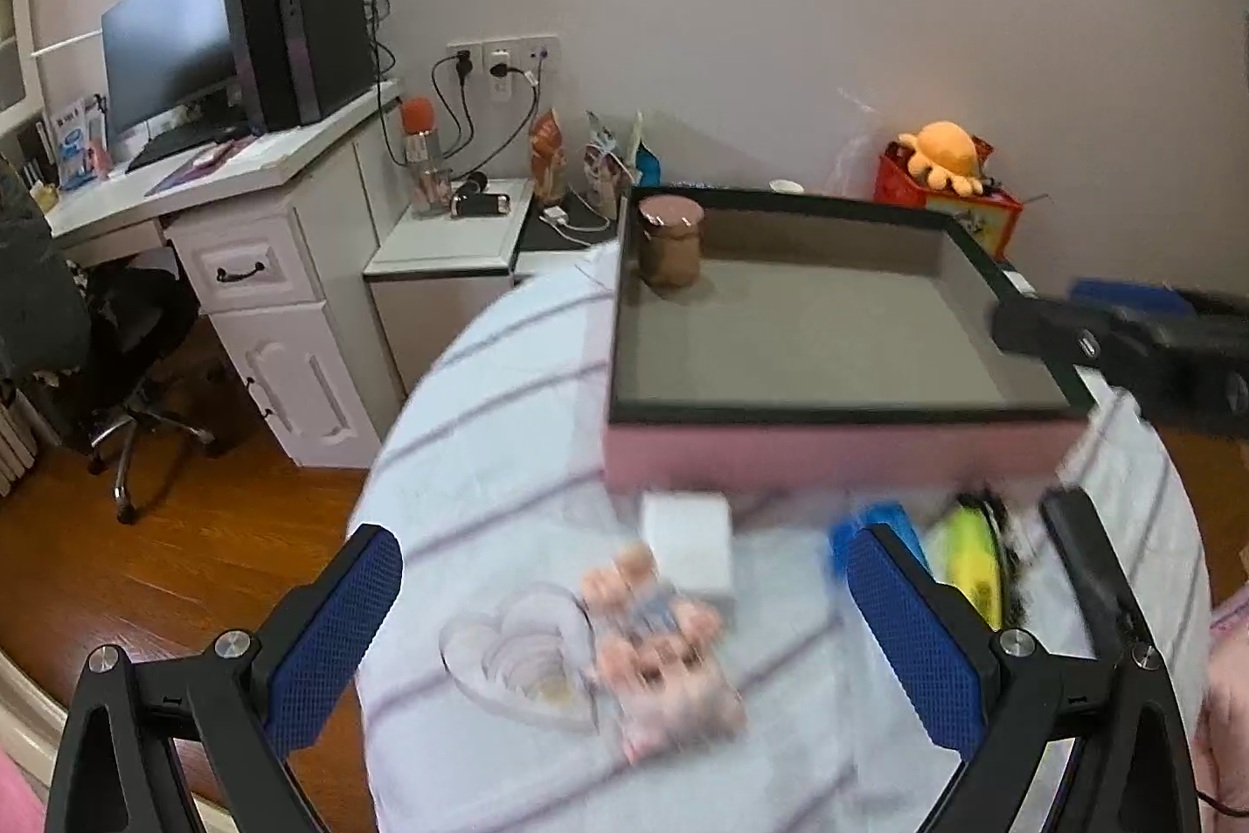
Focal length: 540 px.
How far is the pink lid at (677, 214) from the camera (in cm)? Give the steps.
Real size: about 4.4 cm
Opposite edges: (641, 214), (704, 214)
Size in the image = 704 - 641 = 63 px
Depth = focal length * real size / size in the image = 540 * 4.4 / 63 = 37.7 cm
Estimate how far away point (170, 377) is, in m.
1.292
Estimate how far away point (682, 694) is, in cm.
16.0
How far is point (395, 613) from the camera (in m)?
0.207
